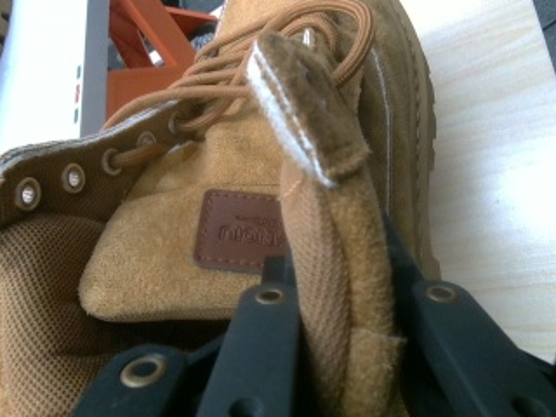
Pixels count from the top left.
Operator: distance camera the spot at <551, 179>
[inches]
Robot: 8.1
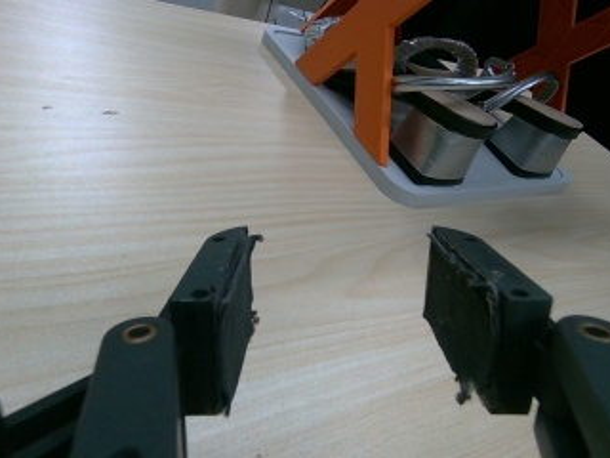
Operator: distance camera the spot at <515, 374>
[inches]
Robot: 2.9
